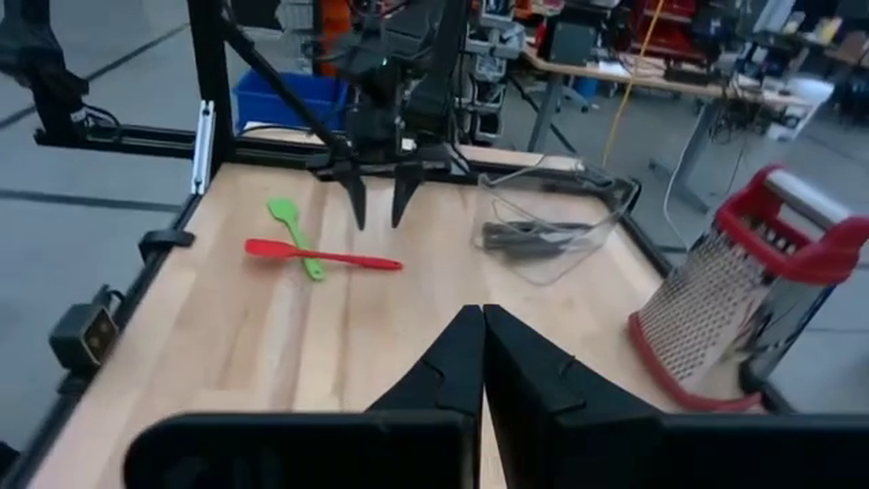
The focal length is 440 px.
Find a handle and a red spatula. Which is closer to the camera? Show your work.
Handle: pixel (797, 194), depth ≈ 42.0 cm
Red spatula: pixel (269, 249), depth ≈ 56.6 cm
Compare the depths: 42.0 < 56.6
Closer: handle
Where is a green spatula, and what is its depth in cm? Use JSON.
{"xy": [281, 208], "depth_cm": 67.5}
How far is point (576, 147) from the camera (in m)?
3.32
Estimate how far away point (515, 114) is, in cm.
345.5
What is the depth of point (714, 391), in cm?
48.5
